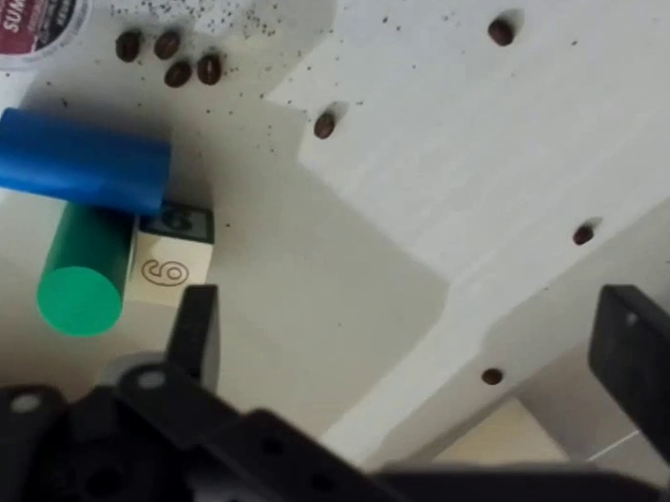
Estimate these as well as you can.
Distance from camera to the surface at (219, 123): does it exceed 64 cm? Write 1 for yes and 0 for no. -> 0
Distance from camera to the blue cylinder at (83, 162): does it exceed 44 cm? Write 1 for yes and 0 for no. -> 0
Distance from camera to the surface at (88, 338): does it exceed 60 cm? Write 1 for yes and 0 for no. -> 0
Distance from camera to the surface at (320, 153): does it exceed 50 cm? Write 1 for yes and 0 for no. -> 0
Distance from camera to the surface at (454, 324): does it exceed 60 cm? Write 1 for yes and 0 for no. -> 0
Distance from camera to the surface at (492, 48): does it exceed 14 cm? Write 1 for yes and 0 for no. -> 1
